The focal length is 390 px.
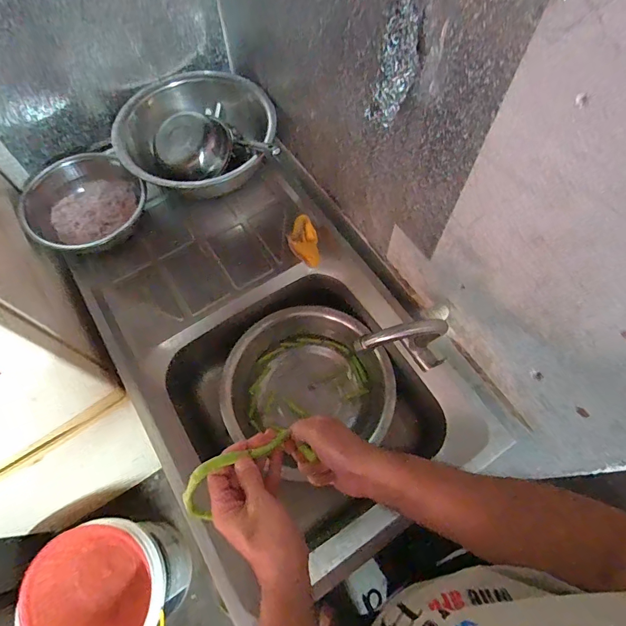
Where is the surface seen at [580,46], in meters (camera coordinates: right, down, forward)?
(0.210, -0.209, 0.306)

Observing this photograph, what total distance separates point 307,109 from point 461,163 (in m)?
0.398

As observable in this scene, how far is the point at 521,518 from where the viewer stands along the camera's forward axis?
35.6 centimetres

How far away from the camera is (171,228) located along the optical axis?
85.6cm

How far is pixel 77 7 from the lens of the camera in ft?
2.395

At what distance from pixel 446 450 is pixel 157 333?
0.569m

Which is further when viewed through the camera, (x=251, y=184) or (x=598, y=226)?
(x=251, y=184)

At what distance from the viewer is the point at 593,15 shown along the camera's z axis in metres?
0.288

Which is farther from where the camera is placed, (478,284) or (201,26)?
(201,26)

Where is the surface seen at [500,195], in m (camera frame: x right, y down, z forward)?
(0.216, -0.135, 0.449)

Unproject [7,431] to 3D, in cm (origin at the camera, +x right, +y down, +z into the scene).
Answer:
(-48.7, 18.9, 62.3)

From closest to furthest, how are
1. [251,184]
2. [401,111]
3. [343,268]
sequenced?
[401,111] → [343,268] → [251,184]

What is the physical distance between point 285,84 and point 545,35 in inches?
23.12

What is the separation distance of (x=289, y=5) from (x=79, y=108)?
52.7 cm

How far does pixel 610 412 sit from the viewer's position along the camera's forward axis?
470 millimetres

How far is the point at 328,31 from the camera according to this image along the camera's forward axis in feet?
1.908

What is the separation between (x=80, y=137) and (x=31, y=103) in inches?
4.40

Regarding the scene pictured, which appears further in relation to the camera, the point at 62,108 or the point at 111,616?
the point at 111,616

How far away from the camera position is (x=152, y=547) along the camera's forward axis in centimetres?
100.9

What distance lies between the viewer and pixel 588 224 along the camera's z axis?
1.227ft

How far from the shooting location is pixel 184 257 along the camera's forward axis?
2.700ft

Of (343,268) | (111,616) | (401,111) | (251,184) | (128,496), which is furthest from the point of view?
(128,496)

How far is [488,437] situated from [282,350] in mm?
441
